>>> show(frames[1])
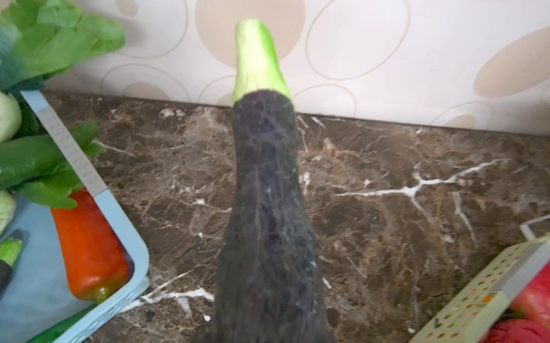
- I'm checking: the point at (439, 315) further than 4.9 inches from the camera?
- yes
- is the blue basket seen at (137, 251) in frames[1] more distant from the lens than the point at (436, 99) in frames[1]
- no
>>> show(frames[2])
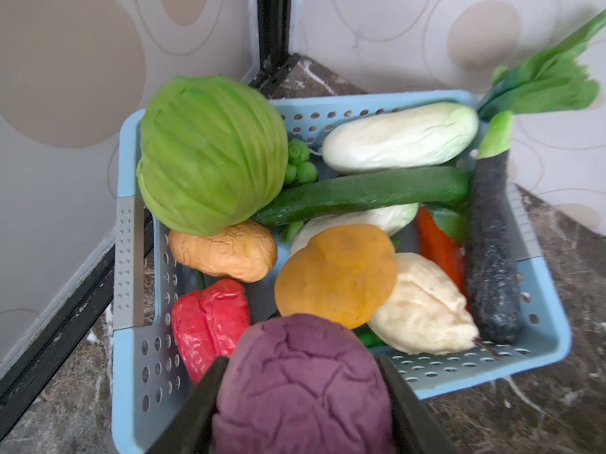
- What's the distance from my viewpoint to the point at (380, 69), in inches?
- about 12.3 inches
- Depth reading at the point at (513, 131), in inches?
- about 11.5 inches
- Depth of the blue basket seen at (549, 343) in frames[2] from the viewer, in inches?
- about 7.3 inches
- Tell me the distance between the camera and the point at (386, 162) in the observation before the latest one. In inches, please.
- about 14.5 inches
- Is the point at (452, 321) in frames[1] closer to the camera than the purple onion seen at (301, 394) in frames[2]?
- no
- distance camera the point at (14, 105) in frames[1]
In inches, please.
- about 8.1 inches
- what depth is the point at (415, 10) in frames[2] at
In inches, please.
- about 9.9 inches
